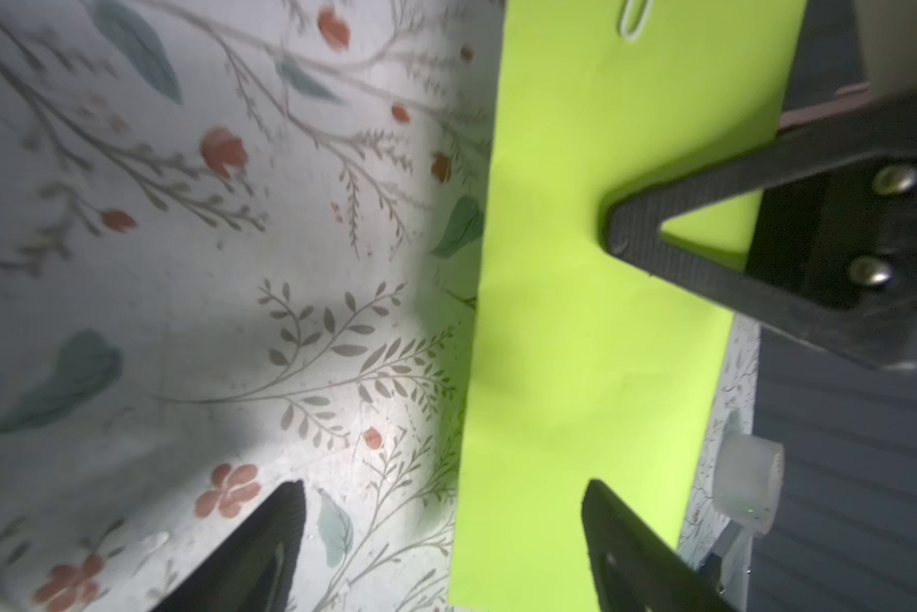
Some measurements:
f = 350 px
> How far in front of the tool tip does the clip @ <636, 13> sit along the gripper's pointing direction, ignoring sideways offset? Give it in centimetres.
Around 6.4 cm forward.
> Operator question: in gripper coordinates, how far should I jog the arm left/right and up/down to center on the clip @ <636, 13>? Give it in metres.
The gripper should go 0.058 m right and 0.112 m up.
